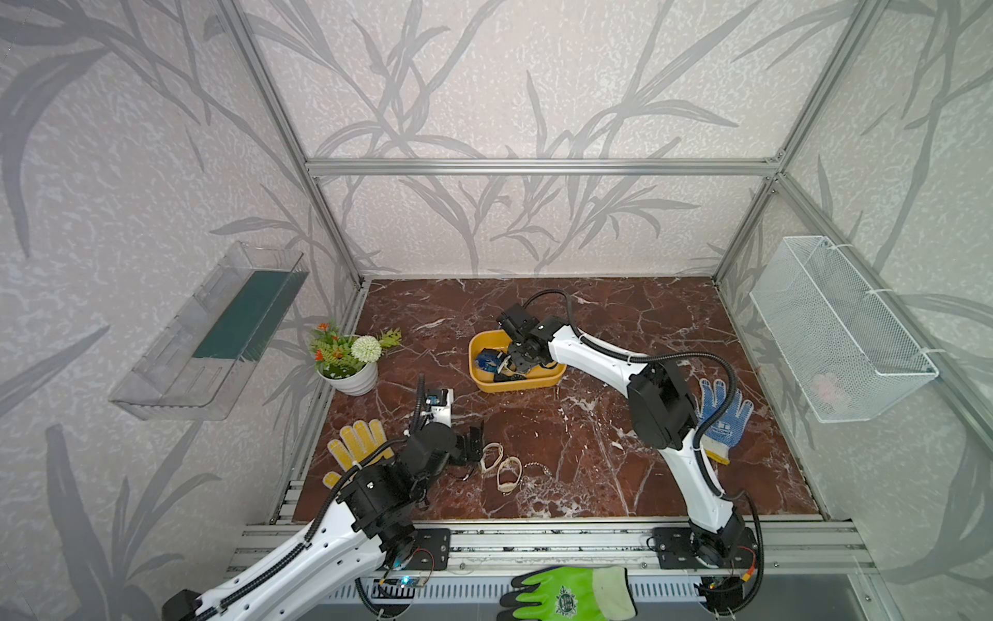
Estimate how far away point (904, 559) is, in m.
0.679
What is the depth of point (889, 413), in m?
0.692
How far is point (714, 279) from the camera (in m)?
1.248
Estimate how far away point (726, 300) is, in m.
1.223
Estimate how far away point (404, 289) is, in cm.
121.8
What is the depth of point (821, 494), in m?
0.861
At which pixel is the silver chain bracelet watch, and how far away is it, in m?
(546, 470), 0.844 m
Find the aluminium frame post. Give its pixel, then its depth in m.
(242, 28), 0.731 m
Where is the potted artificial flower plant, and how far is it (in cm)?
(349, 366), 90.1 cm
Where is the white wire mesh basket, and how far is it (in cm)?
(836, 357), 79.9 cm
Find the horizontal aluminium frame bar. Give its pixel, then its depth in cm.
(734, 166), 95.6 cm
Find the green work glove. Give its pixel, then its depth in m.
(554, 593), 0.690 m
